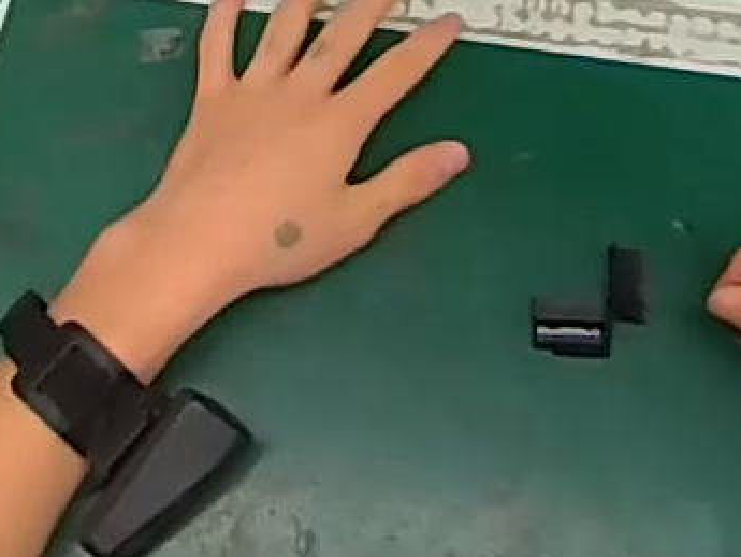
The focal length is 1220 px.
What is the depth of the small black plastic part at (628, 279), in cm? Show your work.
Edge pixels: (626, 247), (626, 323)
Physical span ≈ 3.2 cm
Span in pixels = 323 - 247 = 76 px
Depth = focal length × physical span / span in pixels = 1220 × 3.2 / 76 = 51.4 cm
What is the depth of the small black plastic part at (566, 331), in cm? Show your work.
Edge pixels: (530, 324), (612, 333)
Physical span ≈ 3.5 cm
Span in pixels = √((612 - 530)² + (333 - 324)²) = 82 px
Depth = focal length × physical span / span in pixels = 1220 × 3.5 / 82 = 52.1 cm
